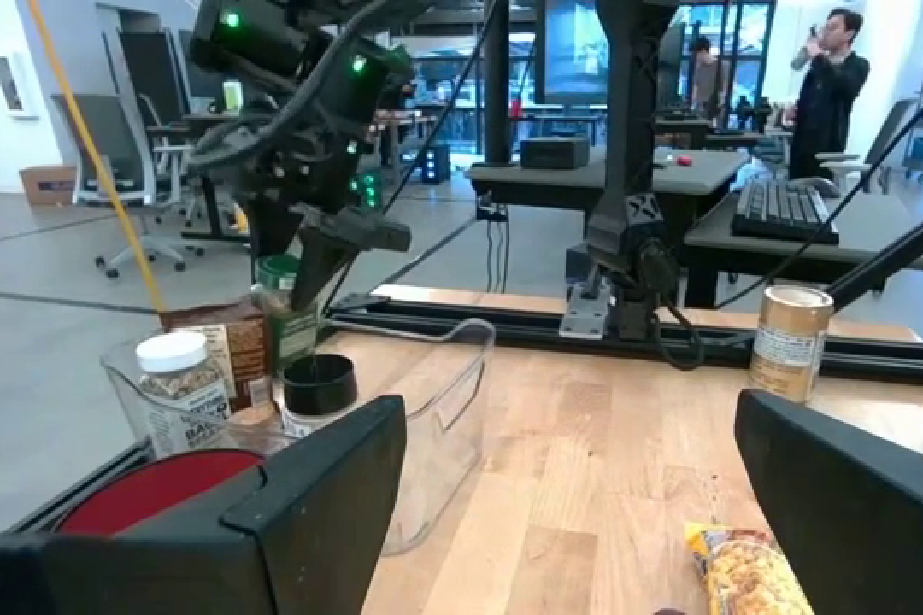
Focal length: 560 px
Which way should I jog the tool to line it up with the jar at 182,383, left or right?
left
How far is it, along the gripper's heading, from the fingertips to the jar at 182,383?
0.248 meters
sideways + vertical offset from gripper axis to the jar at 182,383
0.245 meters left; 0.122 meters down
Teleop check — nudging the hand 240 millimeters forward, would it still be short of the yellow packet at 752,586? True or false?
false
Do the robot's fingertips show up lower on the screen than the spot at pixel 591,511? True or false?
false
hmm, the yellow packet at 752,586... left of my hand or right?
right
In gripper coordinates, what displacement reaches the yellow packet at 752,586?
0.114 meters right; 0.177 meters down; 0.125 meters forward
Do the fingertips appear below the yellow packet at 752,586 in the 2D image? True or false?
false
